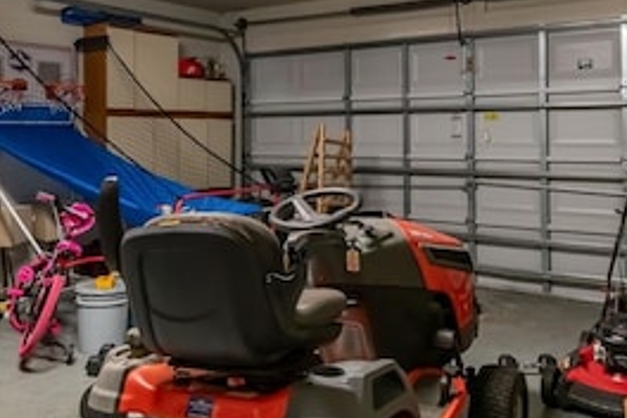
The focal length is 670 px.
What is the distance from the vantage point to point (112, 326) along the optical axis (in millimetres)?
4010

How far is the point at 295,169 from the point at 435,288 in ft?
15.8

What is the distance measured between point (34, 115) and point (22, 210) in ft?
2.94

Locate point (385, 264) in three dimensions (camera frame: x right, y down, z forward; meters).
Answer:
(0.24, 0.18, 2.37)

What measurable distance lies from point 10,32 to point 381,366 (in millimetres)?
5022

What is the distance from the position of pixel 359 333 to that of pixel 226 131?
5474 millimetres

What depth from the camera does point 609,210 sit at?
5577mm

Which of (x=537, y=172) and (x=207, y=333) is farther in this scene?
(x=537, y=172)

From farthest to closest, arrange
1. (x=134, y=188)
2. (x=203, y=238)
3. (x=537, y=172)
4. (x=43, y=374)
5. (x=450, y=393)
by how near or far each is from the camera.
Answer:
(x=537, y=172)
(x=134, y=188)
(x=43, y=374)
(x=450, y=393)
(x=203, y=238)

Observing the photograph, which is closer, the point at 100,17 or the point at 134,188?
the point at 134,188

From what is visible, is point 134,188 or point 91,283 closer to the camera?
point 91,283

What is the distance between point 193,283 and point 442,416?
1.02m

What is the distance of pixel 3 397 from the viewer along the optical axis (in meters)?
3.44

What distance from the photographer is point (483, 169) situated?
6.12 metres

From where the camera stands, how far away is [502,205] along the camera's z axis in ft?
20.0

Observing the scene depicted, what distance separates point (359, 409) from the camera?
64.6 inches

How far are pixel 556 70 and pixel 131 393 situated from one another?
16.3 feet

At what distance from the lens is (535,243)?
5.90m

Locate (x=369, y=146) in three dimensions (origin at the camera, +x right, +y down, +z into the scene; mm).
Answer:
(546, -658, 6778)

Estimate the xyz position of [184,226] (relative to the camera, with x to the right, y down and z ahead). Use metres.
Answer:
(-0.29, 0.03, 1.52)

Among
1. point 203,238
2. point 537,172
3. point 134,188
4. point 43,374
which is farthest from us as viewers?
point 537,172

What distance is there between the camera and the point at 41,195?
5.07 metres

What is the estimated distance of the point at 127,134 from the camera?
6265 mm
